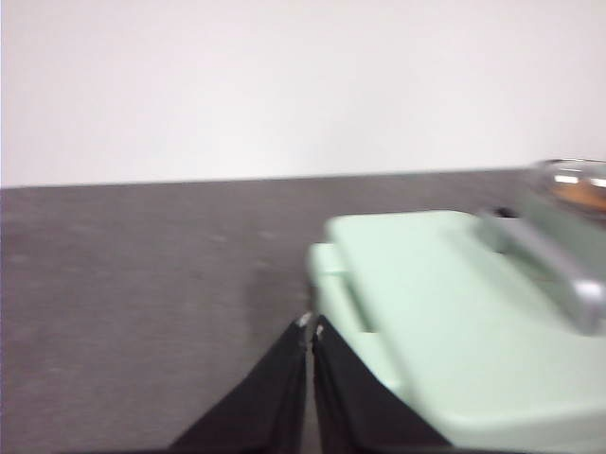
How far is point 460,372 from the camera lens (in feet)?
0.881

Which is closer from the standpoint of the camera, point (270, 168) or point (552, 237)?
point (552, 237)

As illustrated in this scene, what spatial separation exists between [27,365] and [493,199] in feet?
2.181

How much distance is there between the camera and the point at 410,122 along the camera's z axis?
0.765 metres

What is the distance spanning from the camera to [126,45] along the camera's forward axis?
2.035 ft

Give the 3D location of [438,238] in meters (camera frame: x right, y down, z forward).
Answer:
(0.124, 0.011, 0.414)

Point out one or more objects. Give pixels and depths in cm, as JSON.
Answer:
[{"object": "flat mint griddle cover", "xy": [446, 311], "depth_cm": 31.8}]

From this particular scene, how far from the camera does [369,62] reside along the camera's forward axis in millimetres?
701

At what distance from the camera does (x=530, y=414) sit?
9.69 inches

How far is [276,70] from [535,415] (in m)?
0.587

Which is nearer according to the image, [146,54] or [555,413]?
[555,413]

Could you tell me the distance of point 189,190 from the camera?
69.8cm

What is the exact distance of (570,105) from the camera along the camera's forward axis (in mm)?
813

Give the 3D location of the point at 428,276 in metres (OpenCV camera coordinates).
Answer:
(0.098, 0.041, 0.358)

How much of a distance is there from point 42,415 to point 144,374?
0.251 feet

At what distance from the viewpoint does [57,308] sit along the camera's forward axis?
1.421 feet

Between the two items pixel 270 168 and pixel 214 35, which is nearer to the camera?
pixel 214 35

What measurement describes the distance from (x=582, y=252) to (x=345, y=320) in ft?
0.676
